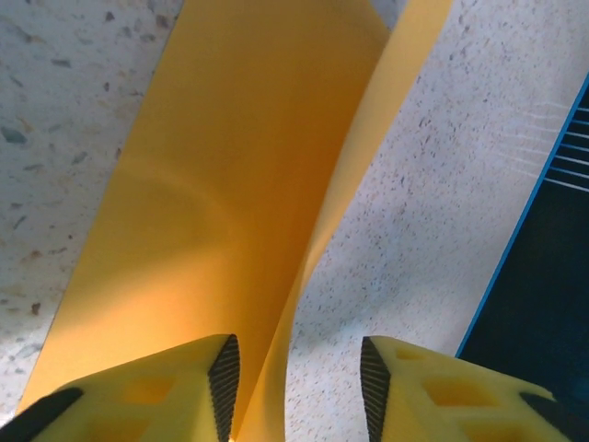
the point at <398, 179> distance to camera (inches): 7.7
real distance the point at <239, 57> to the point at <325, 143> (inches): 2.0
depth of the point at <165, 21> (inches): 3.3
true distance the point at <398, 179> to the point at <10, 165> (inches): 6.6
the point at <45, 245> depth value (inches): 3.3
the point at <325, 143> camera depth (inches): 5.5
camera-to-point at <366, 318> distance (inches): 9.4
